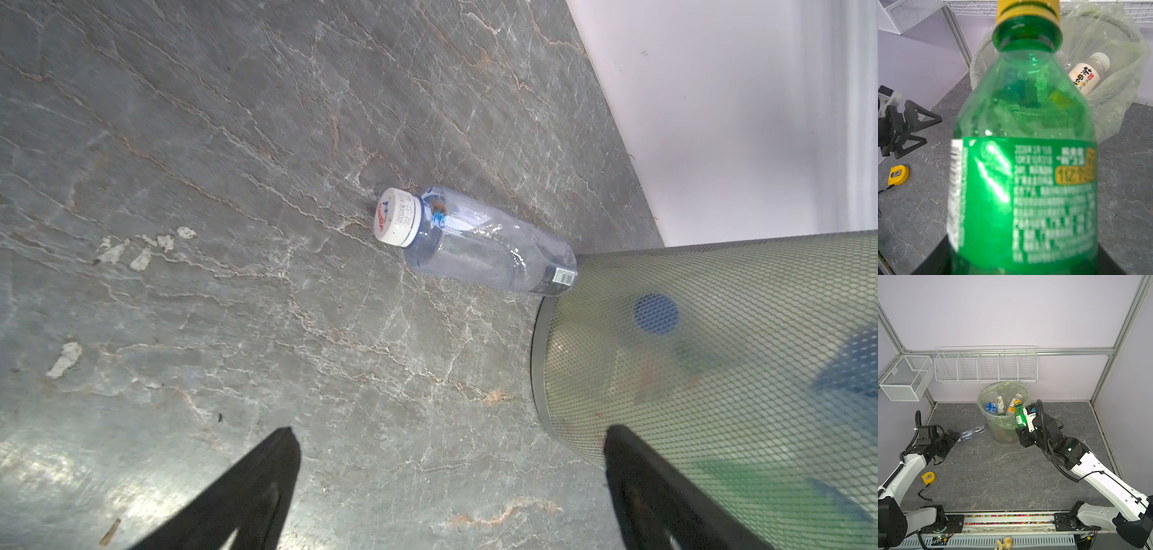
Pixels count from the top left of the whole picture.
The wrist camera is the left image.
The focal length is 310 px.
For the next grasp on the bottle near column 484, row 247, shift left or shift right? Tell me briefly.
To grasp the bottle near column 484, row 247, the jaws have to slide right.
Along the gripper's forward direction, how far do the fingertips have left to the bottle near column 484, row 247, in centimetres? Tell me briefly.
The axial distance from the jaws to the bottle near column 484, row 247 is 13.0 cm.
